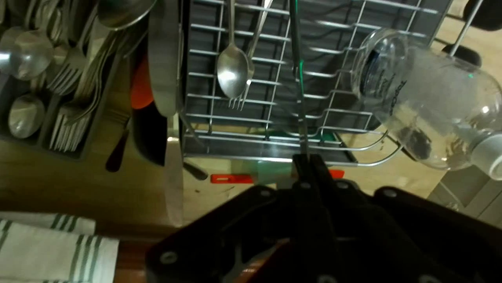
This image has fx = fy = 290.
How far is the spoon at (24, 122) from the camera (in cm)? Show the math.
Actual span ≈ 6.4 cm
Edge pixels: (20, 138), (32, 95)
Span in the image = sqrt((32 - 20)^2 + (138 - 95)^2) = 45 px
Depth = focal length * actual span / span in the image = 290 * 6.4 / 45 = 41.2 cm
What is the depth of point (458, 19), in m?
0.389
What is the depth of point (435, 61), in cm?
29.5
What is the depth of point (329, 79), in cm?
41.9
